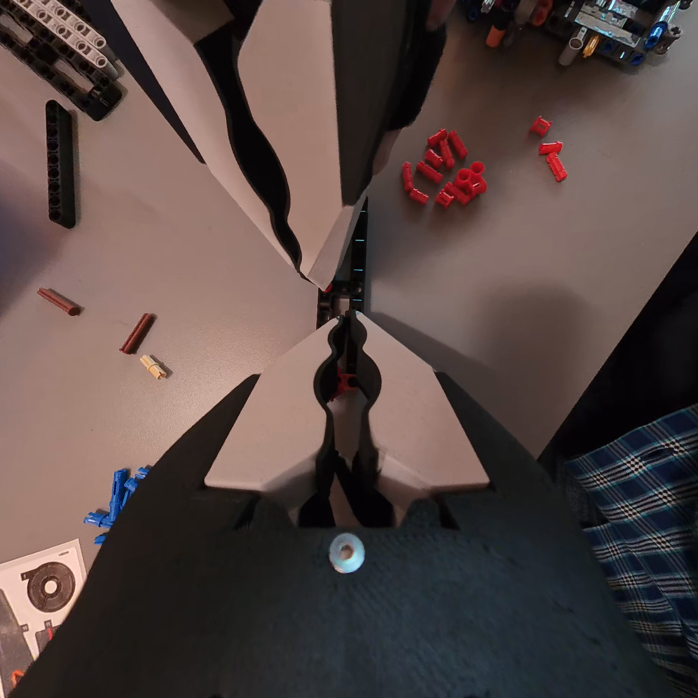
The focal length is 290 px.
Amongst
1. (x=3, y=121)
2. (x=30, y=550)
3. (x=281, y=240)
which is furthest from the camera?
(x=3, y=121)

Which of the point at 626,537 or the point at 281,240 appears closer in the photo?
the point at 281,240

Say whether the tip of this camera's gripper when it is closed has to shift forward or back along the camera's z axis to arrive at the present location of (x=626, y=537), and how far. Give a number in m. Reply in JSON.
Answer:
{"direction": "forward", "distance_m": 0.030}

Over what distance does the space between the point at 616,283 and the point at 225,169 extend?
194 mm

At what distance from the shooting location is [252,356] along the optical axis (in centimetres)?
15.8

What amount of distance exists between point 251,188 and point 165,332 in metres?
0.101

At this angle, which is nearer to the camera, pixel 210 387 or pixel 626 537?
pixel 210 387

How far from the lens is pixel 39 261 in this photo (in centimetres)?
16.5

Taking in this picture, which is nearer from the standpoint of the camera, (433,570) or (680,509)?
(433,570)

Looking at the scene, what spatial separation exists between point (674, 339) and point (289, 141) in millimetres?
217

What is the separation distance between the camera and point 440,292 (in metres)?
0.158

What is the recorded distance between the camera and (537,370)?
0.502ft

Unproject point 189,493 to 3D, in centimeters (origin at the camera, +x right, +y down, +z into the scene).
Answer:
(-3.4, 3.1, 6.2)

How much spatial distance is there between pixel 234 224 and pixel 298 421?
5.25 inches

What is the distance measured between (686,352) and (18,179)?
15.24 inches

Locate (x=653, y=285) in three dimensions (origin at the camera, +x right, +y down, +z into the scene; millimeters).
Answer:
(160, -34, 154)

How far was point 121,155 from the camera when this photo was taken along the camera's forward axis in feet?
0.555

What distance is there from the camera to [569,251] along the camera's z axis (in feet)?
0.516

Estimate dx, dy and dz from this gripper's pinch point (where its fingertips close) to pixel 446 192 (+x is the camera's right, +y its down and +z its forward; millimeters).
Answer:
(53, -69, 7)

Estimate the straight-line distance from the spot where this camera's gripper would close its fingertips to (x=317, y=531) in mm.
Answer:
111

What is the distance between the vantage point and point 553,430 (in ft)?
0.493

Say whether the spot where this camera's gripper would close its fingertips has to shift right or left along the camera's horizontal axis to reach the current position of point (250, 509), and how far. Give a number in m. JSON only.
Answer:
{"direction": "left", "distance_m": 0.020}

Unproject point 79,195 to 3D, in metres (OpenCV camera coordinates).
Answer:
(-0.155, -0.088, 0.168)

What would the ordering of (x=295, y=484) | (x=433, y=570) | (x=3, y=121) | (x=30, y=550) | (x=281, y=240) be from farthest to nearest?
(x=3, y=121) → (x=30, y=550) → (x=281, y=240) → (x=295, y=484) → (x=433, y=570)

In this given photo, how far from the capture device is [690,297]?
15.5cm

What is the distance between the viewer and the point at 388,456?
0.227 ft

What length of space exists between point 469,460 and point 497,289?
0.386 feet
